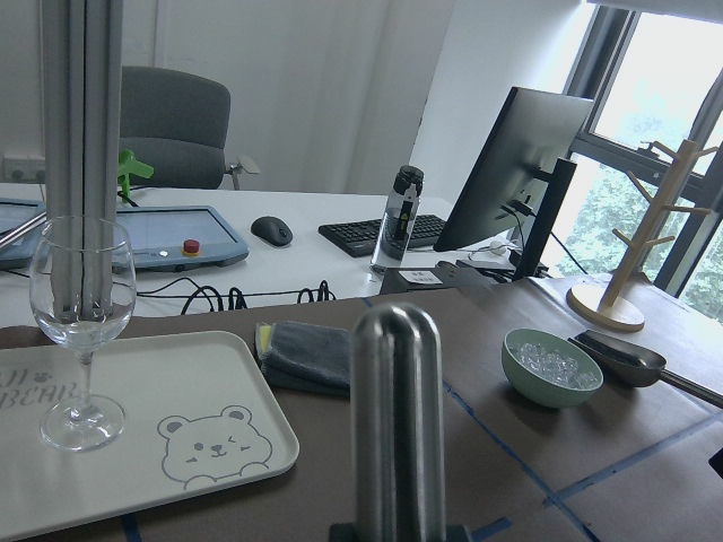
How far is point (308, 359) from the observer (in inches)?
26.02

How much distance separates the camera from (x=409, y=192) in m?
1.202

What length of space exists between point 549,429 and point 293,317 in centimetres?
37.7

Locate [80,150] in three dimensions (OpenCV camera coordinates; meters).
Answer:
(-0.285, -0.125, 0.531)

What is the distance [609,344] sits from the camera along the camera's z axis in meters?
0.883

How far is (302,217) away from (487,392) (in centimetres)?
91.3

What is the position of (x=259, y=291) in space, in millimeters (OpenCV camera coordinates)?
(-207, 36, 1056)

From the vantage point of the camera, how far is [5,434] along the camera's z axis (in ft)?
1.514

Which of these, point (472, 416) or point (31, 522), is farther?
point (472, 416)

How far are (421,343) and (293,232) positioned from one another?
51.09 inches

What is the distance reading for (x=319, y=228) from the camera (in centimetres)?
143.2

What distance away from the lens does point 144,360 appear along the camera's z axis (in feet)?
1.955

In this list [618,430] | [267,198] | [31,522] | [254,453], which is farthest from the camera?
[267,198]

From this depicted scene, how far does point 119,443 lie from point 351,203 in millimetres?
1307

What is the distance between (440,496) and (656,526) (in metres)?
0.585

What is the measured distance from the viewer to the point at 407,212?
1221mm

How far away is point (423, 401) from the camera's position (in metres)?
0.103

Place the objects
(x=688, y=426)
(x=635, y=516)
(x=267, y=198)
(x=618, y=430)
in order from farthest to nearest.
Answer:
(x=267, y=198), (x=688, y=426), (x=618, y=430), (x=635, y=516)

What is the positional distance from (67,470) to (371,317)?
0.447 meters

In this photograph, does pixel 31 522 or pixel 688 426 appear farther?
pixel 688 426

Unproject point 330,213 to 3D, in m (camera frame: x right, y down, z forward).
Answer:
(-0.095, -0.181, 1.579)

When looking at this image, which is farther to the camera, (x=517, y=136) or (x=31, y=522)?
(x=517, y=136)

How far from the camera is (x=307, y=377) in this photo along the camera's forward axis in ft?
2.076
